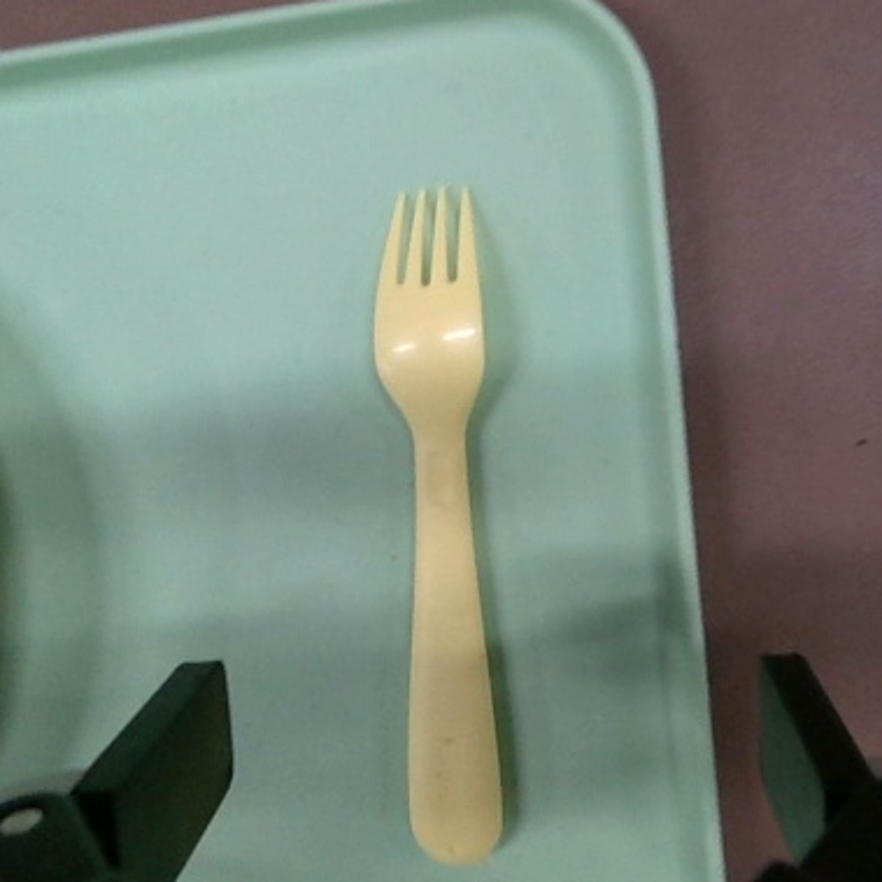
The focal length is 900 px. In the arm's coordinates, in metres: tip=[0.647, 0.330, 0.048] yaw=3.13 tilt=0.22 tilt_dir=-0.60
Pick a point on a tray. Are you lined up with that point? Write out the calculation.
Tray: pixel (112, 240)
Going straight down, the gripper lands at: (542, 600)
Error right in the image ≈ -0.107 m
Error up in the image ≈ 0.088 m
Image right, in the arm's axes = (cos(yaw), sin(yaw)) = (cos(3.13), sin(3.13)) = (-1.000, 0.012)
Image up, in the arm's axes = (-sin(yaw), cos(yaw)) = (-0.012, -1.000)
Move = error right * image right + error up * image up = -0.107 * (-1.000, 0.012) + 0.088 * (-0.012, -1.000) = (0.106, -0.089) m
New position = tip + move = (0.647, 0.330) + (0.106, -0.089) = (0.753, 0.241) m
Length of the move = sqrt(0.106^2 + (-0.089)^2) = 0.138 m
Lined up (within 0.02 m)? 0.138 >= 0.02, so no
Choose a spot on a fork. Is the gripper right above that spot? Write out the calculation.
Fork: pixel (427, 310)
Going straight down, the gripper lands at: (542, 600)
Error right in the image ≈ -0.024 m
Error up in the image ≈ 0.068 m
Image right, in the arm's axes = (cos(yaw), sin(yaw)) = (cos(3.13), sin(3.13)) = (-1.000, 0.012)
Image up, in the arm's axes = (-sin(yaw), cos(yaw)) = (-0.012, -1.000)
Move = error right * image right + error up * image up = -0.024 * (-1.000, 0.012) + 0.068 * (-0.012, -1.000) = (0.023, -0.068) m
New position = tip + move = (0.647, 0.330) + (0.023, -0.068) = (0.670, 0.262) m
Length of the move = sqrt(0.023^2 + (-0.068)^2) = 0.072 m
Lined up (within 0.02 m)? 0.072 >= 0.02, so no
